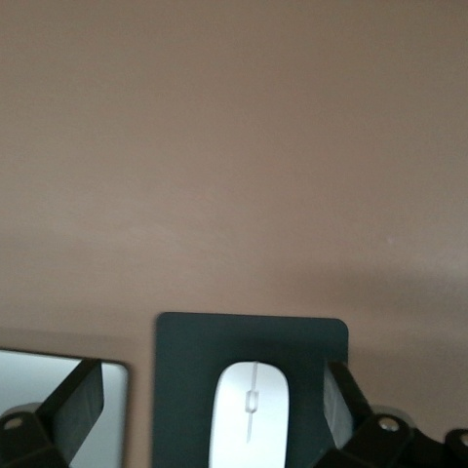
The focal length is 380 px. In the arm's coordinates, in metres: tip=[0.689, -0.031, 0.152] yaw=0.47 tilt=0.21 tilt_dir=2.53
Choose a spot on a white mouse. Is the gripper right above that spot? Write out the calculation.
White mouse: pixel (250, 409)
Going straight down, the gripper lands at: (243, 329)
Gap right in the image ~ 0.005 m
Gap up in the image ~ -0.060 m
Image right, in the arm's axes = (cos(yaw), sin(yaw)) = (cos(0.47), sin(0.47)) = (0.892, 0.453)
Image up, in the arm's axes = (-sin(yaw), cos(yaw)) = (-0.453, 0.892)
Move = gap right * image right + gap up * image up = 0.005 * (0.892, 0.453) + (-0.060) * (-0.453, 0.892) = (0.032, -0.051) m
Goal = tip + move = (0.689, -0.031) + (0.032, -0.051) = (0.721, -0.082) m
Distance to move = sqrt(0.032**2 + (-0.051)**2) = 0.060 m
Lined up (within 0.02 m)? 0.060 >= 0.02, so no
